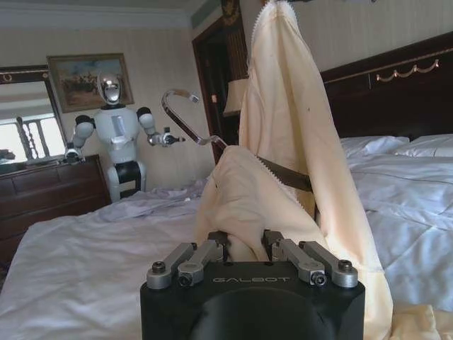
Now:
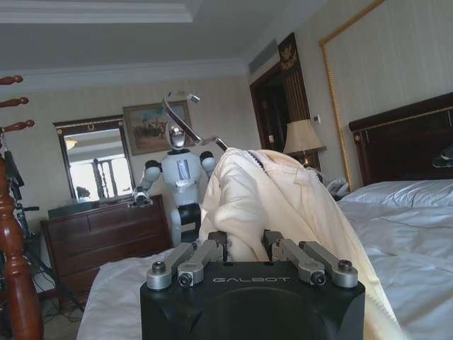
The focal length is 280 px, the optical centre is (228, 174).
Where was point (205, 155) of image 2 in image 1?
[143, 111]
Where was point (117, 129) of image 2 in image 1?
[42, 83]
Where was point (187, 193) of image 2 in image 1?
[125, 150]
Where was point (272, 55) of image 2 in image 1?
[214, 9]
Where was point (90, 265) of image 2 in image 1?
[20, 231]
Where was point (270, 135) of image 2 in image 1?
[213, 95]
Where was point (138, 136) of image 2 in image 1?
[68, 91]
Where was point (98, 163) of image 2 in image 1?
[23, 123]
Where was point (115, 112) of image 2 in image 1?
[38, 62]
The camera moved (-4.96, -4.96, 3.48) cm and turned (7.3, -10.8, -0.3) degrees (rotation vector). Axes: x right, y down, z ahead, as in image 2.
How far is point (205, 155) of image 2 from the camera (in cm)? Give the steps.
Match in image 1: (143, 111)
Lens distortion: small
With the camera's turn undone = (143, 111) rotated by (-7.3, 10.8, 0.3) degrees = (200, 149)
Disparity in y = 149 - 155 = -6 px, too small to triangulate
Depth ≈ 209.1 cm
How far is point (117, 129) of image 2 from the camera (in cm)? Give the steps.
Match in image 1: (42, 83)
Lens distortion: small
With the camera's turn undone = (42, 83) rotated by (-7.3, 10.8, 0.3) degrees = (115, 127)
Disparity in x = 115 - 117 = -2 px, too small to triangulate
Depth ≈ 332.2 cm
